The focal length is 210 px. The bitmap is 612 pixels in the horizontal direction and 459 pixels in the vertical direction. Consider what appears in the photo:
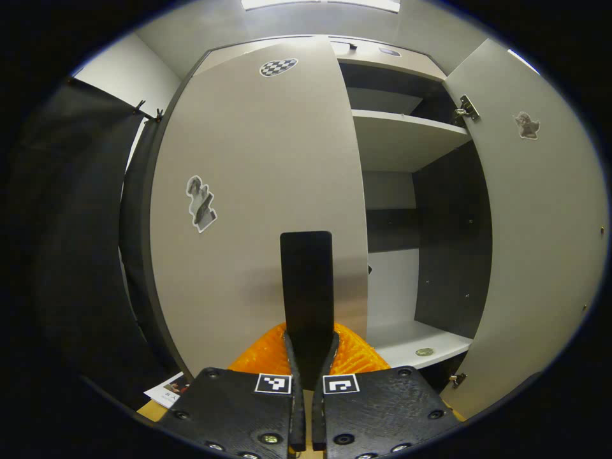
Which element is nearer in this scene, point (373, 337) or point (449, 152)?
point (449, 152)

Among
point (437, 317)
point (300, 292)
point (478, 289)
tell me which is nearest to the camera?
point (300, 292)

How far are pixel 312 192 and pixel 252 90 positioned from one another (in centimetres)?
19.6

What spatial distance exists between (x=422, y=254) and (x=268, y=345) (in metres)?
0.504

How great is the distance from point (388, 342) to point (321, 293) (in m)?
0.404

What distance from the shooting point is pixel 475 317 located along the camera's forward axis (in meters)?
0.237

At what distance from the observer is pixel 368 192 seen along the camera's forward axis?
50.3cm

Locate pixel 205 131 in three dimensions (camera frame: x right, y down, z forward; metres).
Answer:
(-0.129, -0.141, 0.210)

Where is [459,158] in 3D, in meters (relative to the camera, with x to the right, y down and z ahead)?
(0.289, -0.156, 0.283)

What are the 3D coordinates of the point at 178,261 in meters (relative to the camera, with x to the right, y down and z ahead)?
(-0.148, 0.042, 0.202)

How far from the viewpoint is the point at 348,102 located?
0.696 ft

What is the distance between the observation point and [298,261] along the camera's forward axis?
0.120 m

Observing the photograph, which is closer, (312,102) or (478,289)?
(312,102)

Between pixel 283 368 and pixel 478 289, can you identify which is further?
pixel 478 289

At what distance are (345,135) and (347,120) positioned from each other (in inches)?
1.07

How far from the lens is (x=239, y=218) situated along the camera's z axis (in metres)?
0.205

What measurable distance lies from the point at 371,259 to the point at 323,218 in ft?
1.142

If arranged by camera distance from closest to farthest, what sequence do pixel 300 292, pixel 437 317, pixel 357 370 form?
1. pixel 357 370
2. pixel 300 292
3. pixel 437 317

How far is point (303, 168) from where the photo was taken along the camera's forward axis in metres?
0.207

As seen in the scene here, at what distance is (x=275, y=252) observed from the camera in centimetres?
20.3

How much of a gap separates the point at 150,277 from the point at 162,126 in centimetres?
24.2

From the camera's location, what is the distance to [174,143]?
20.8 cm

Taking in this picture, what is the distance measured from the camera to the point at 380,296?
1.640ft
